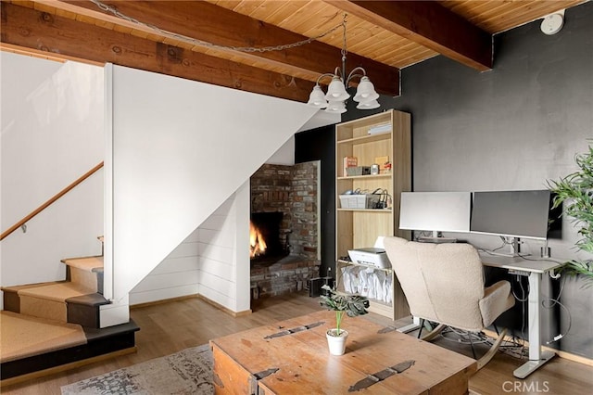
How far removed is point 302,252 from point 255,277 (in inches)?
42.5

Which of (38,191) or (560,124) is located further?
(38,191)

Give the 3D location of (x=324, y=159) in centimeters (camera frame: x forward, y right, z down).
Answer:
(501, 41, -56)

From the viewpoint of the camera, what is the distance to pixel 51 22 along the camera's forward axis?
2.64 metres

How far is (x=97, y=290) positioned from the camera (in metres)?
3.10

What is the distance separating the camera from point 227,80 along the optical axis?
11.7 feet

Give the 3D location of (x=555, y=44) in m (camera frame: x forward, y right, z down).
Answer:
(2.79, 2.11, -1.25)

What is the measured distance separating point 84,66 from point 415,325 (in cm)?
461

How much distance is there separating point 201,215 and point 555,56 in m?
3.34

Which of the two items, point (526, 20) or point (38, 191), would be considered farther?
point (38, 191)

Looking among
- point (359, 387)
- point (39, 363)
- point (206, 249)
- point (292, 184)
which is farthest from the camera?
point (292, 184)

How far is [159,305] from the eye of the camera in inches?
167

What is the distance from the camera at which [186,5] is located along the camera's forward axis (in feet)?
8.19

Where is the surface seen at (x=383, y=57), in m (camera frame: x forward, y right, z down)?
(3.68, 0.93, -1.51)

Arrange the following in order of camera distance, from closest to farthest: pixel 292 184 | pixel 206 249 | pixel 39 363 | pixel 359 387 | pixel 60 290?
1. pixel 359 387
2. pixel 39 363
3. pixel 60 290
4. pixel 206 249
5. pixel 292 184

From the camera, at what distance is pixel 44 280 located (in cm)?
354

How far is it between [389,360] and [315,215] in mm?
3390

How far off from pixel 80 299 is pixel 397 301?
3.02m

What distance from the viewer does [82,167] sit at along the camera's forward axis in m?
3.88

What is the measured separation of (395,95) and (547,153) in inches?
68.2

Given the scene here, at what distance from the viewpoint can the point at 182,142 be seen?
319cm

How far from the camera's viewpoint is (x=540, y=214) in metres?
2.68

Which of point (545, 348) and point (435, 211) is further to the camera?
point (435, 211)
